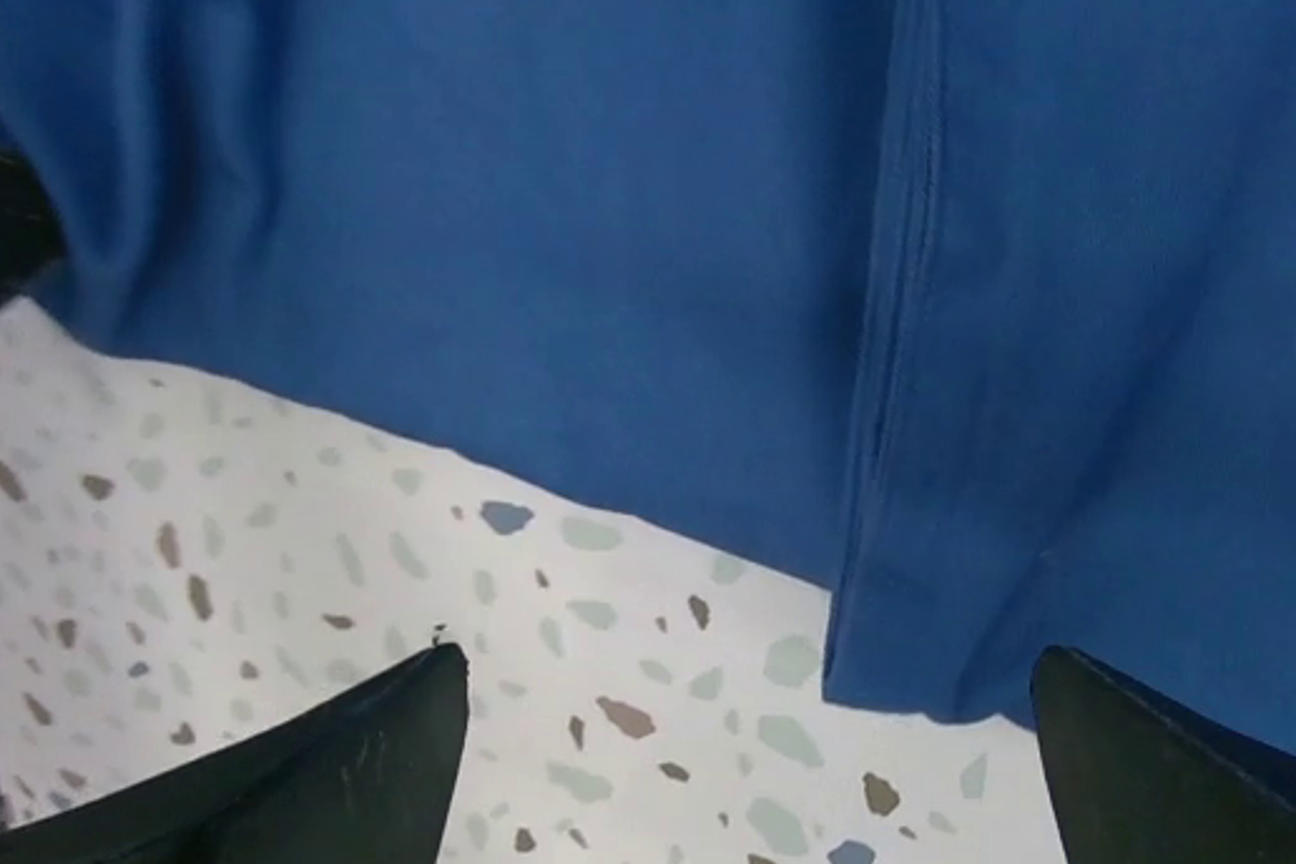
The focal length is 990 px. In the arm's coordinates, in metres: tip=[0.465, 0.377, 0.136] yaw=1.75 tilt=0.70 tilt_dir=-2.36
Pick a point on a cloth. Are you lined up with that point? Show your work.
Cloth: at (1026, 285)
Where the gripper would land if it went straight down: (926, 512)
Gap right in the picture: about 0.019 m
Gap up in the picture: about 0.051 m
Picture right, in the arm's axes = (cos(yaw), sin(yaw)) = (cos(1.75), sin(1.75)) = (-0.178, 0.984)
Picture up, in the arm's axes = (-sin(yaw), cos(yaw)) = (-0.984, -0.178)
Move = gap right * picture right + gap up * picture up = 0.019 * (-0.178, 0.984) + 0.051 * (-0.984, -0.178) = (-0.054, 0.010) m
New position = tip + move = (0.465, 0.377) + (-0.054, 0.010) = (0.411, 0.387) m
Distance to move = sqrt((-0.054)^2 + 0.010^2) = 0.055 m
Lined up (within 0.02 m)? 0.055 >= 0.02, so no
